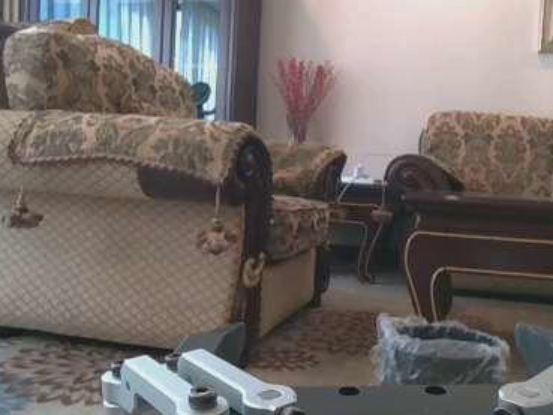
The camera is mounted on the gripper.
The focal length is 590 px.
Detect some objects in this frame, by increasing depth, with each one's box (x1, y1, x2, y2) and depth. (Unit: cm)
1. trash can: [372, 315, 510, 385], 98.8 cm
2. wooden side table: [330, 178, 393, 283], 294.2 cm
3. red flower bouquet: [273, 57, 336, 144], 365.8 cm

